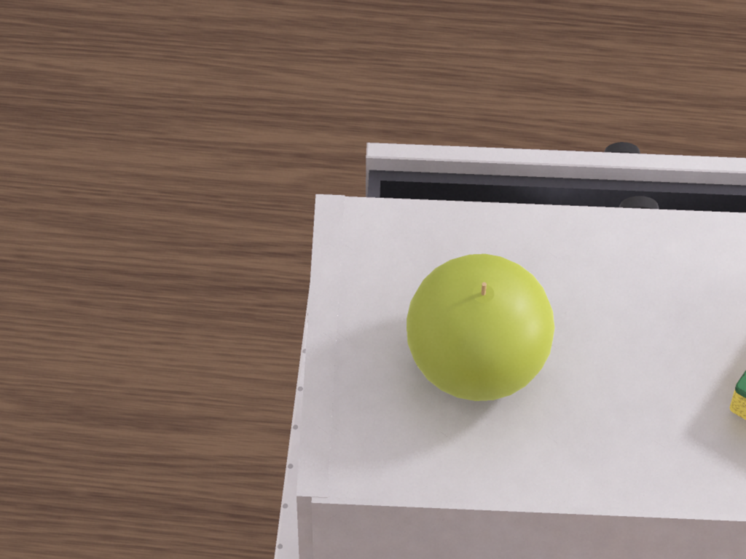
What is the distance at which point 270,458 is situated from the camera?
9.344 feet

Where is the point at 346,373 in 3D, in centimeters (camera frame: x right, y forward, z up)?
(-1.5, 144.8, -5.4)

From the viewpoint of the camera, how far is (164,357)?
2912 mm

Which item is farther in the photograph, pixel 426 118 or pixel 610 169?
pixel 426 118

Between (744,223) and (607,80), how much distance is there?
1.625 m

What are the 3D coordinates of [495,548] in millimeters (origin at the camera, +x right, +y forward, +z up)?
(70, 1450, -155)

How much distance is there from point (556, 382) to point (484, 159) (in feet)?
0.871

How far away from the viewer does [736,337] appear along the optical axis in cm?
146.2

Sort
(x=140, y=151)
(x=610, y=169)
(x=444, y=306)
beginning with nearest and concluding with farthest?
1. (x=444, y=306)
2. (x=610, y=169)
3. (x=140, y=151)

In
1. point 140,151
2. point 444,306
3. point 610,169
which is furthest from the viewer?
point 140,151

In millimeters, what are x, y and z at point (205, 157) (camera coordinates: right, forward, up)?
(-203, 3050, 148)

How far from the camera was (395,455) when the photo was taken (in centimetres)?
142.2

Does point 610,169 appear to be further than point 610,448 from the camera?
Yes

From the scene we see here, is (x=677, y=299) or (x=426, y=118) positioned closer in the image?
(x=677, y=299)

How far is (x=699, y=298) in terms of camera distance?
1.475m

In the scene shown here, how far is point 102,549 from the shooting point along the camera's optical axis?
2790 millimetres

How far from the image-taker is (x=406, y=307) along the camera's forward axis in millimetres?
1470

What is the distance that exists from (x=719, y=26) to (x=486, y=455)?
1818 mm

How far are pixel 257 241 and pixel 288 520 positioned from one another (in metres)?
1.135

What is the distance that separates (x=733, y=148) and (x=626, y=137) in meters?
0.130

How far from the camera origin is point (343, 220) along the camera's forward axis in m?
1.500

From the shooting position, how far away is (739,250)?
1.492 metres

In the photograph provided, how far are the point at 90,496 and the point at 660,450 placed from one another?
1.484m
